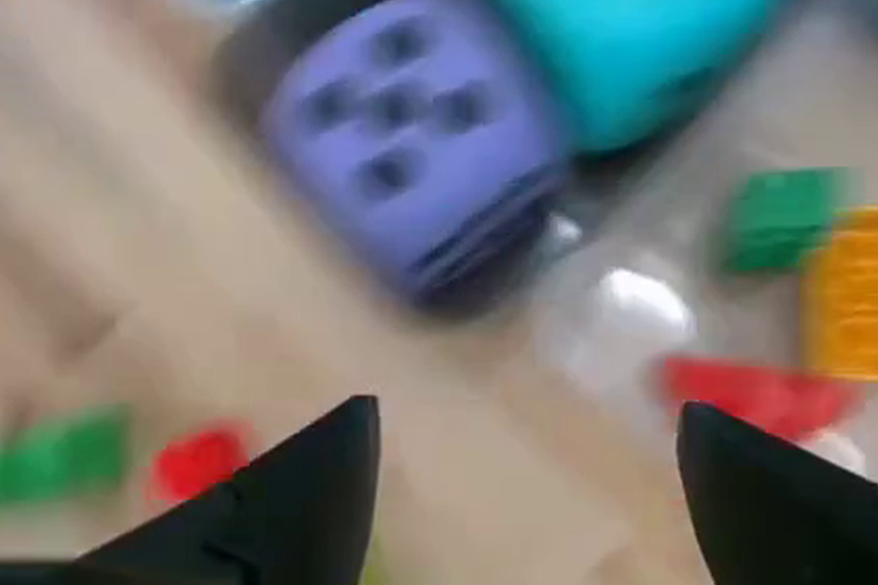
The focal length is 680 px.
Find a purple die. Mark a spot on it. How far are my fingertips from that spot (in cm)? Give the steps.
Where the fingertips would meet: pixel (533, 426), depth ≈ 10.9 cm
Purple die: pixel (415, 132), depth ≈ 22.2 cm
Ahead = object depth - fingertip depth = 22.2 - 10.9 = 11.3 cm
Right of the fingertips ≈ -2.8 cm
Down from the fingertips ≈ -7.7 cm
Distance = √(ahead² + right² + down²) = √(11.3² + (-2.8)² + (-7.7)²) = 14.0 cm
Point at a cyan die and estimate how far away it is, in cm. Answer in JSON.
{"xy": [635, 9], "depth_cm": 21.6}
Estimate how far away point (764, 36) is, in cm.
23.6
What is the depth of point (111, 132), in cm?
34.0
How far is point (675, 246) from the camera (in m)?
0.286
